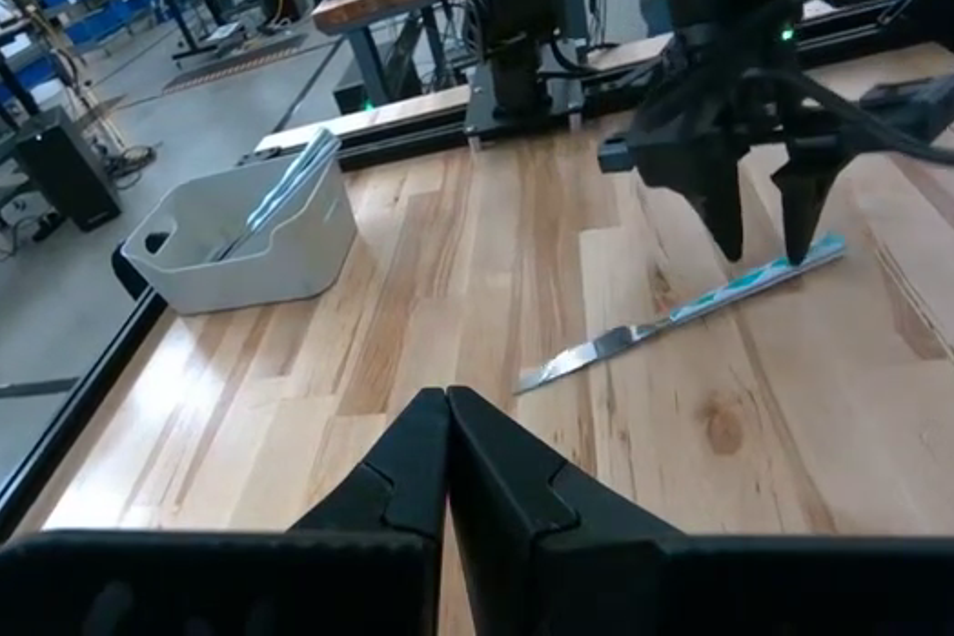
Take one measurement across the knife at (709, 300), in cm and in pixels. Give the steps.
Physical size ≈ 22.5 cm
Edges: (520, 383), (843, 242)
Size in the image = √((843 − 520)² + (383 − 242)²) = 352 px
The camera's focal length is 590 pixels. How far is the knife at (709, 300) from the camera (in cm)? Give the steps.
Depth = focal length × physical size / size in the image = 590 × 22.5 / 352 = 37.7 cm
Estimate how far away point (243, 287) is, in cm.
53.3
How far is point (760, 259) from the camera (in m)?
0.391
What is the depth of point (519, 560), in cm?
6.3
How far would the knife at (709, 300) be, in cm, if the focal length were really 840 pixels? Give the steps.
Depth = focal length × physical size / size in the image = 840 × 22.5 / 352 = 53.7 cm
